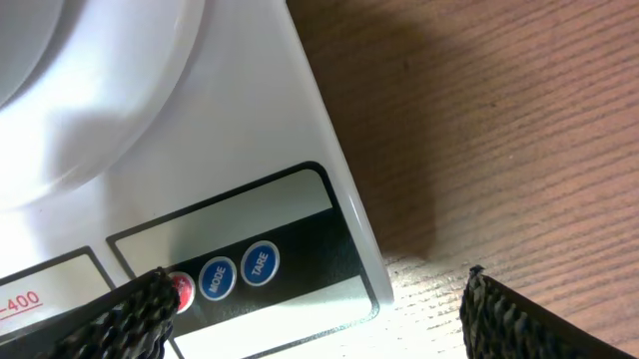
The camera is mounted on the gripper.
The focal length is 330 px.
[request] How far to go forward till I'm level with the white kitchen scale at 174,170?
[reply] 1.2 centimetres
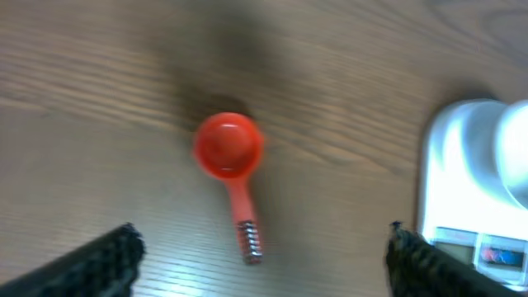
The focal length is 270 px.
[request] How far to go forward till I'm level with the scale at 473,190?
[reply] 17.6 centimetres
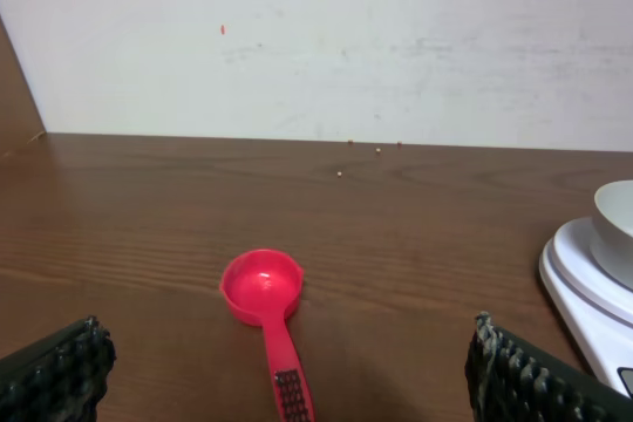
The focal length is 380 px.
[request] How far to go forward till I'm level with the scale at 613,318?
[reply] 14.0 centimetres
